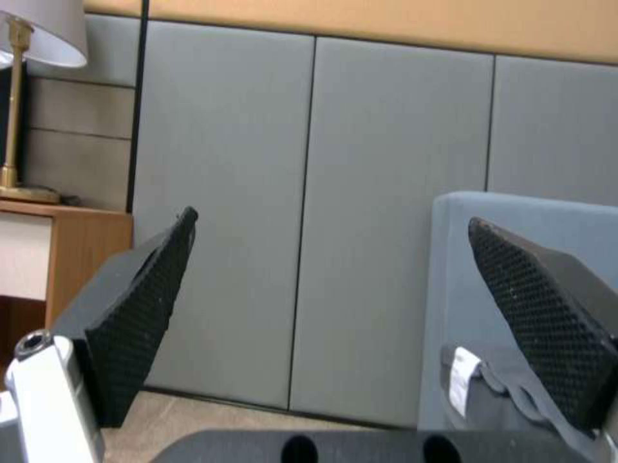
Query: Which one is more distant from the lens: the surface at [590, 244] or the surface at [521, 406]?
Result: surface at [590, 244]
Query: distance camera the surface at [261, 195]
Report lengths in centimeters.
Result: 99.4
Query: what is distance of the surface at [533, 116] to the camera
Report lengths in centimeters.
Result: 94.7
